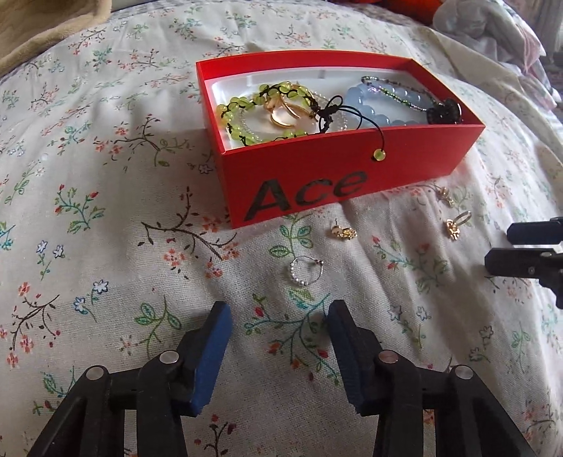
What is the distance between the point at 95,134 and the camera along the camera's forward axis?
0.517 ft

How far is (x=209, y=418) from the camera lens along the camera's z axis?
90mm

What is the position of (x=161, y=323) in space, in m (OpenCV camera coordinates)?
(-0.056, 0.040, 0.106)

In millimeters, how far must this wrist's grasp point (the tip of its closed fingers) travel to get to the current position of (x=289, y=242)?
33

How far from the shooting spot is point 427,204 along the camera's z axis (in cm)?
15.8

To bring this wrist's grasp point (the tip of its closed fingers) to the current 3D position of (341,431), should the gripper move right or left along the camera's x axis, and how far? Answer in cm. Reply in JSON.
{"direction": "right", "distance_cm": 2.7}

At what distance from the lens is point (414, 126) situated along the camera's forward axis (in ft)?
0.370

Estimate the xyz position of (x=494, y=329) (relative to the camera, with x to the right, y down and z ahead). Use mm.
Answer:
(131, 58, 112)

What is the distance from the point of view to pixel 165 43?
10.06 inches

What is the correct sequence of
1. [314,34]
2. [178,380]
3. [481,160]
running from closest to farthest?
1. [178,380]
2. [481,160]
3. [314,34]

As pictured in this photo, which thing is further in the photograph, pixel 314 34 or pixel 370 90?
pixel 314 34

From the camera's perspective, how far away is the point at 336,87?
158 mm

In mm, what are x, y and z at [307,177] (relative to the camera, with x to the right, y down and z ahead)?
(12, -29, 123)

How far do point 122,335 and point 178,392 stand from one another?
5.8 cm

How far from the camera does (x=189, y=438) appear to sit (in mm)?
83

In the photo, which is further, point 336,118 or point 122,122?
point 122,122

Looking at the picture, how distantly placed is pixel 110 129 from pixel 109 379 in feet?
0.612

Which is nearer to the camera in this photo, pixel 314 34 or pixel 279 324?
pixel 279 324

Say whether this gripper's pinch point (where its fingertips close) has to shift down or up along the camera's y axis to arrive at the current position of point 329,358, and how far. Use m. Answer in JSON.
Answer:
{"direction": "down", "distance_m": 0.022}

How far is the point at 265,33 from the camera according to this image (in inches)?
11.67

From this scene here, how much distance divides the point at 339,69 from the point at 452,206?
13.2 cm

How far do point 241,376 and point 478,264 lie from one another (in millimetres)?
161

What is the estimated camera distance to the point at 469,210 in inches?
6.42

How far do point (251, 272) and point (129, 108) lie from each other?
7.15 inches

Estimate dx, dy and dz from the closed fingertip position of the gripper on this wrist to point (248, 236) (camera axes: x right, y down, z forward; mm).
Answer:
(-18, -35, 8)

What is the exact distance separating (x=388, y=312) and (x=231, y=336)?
0.269 ft

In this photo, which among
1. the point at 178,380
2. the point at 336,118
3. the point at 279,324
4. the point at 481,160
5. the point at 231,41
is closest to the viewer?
the point at 178,380
